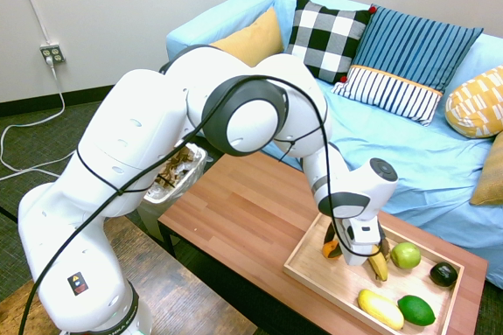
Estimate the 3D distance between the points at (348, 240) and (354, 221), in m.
0.073
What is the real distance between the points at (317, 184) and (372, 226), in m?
0.180
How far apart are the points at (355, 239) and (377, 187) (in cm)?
14.5
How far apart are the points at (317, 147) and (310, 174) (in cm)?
25.2
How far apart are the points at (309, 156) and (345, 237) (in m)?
0.403
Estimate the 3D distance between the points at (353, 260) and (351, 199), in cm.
20.0
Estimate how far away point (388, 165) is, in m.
0.762
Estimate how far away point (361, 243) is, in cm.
81.7
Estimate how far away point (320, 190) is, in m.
0.768
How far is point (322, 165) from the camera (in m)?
0.788
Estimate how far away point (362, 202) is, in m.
0.741
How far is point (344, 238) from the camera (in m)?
0.896
